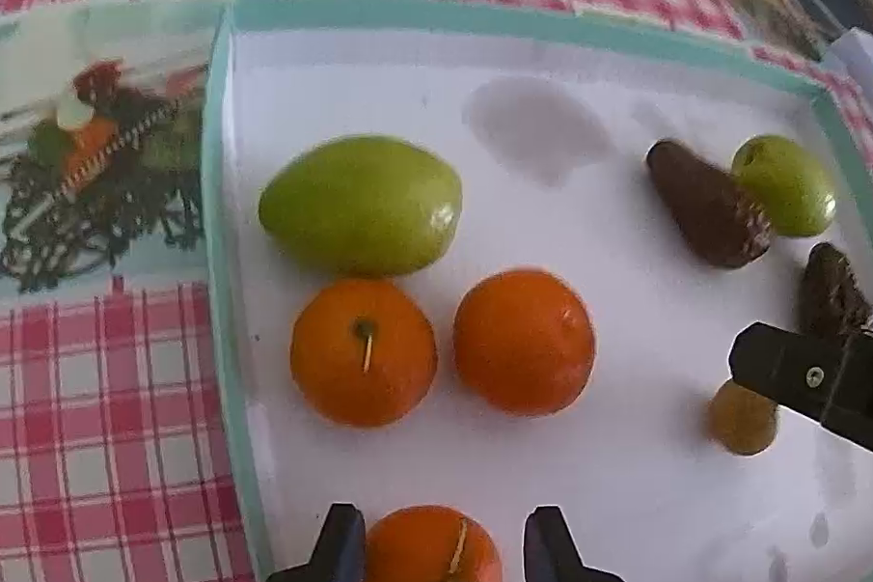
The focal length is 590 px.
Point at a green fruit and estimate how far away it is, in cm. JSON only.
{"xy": [360, 204], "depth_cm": 14.0}
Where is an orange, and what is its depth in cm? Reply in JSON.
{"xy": [430, 577], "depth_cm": 11.7}
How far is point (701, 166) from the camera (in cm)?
19.3
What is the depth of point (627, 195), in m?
0.208
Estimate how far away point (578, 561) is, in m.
0.096
